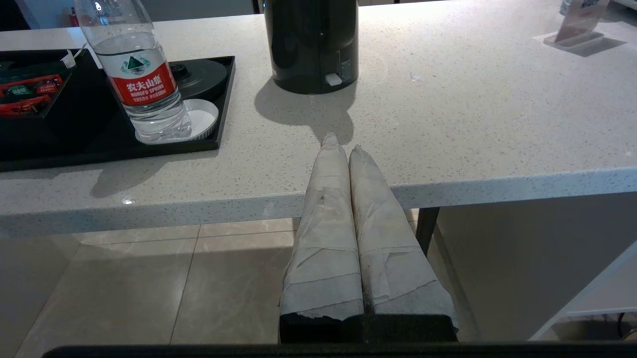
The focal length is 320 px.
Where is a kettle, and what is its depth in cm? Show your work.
Position in the image: (312, 44)
Endpoints: (269, 47), (358, 47)
Apparent size = 358 − 269 = 89 px
Physical size ≈ 11.4 cm
Distance = focal length × physical size ÷ apparent size = 320 × 11.4 ÷ 89 = 41.0 cm
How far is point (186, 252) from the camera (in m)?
1.292
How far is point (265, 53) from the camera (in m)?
0.533
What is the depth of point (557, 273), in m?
0.611
